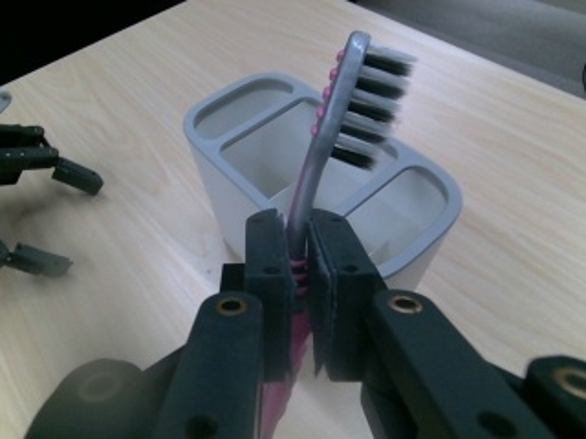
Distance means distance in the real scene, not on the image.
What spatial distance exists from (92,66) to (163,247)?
0.997 feet

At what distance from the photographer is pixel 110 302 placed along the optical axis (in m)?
0.283

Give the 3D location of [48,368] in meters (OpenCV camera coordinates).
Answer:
(-0.164, 0.101, 0.253)

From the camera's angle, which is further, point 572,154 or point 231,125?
point 572,154

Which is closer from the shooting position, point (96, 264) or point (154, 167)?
point (96, 264)

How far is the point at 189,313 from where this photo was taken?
27.6 cm

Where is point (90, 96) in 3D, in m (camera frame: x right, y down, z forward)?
(-0.232, -0.142, 0.436)

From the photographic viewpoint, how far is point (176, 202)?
0.338 m

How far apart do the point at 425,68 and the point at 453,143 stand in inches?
4.55

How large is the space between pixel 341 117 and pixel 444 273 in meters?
0.225

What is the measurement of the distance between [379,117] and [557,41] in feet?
5.588

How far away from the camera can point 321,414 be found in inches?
9.31

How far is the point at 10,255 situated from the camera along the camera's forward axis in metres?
0.261

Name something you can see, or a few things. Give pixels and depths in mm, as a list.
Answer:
- toothbrush (347,101): 95 mm

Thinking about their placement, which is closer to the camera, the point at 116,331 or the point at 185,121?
the point at 185,121

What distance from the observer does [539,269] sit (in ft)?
0.955

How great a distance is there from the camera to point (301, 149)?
275mm

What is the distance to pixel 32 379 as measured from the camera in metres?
0.248
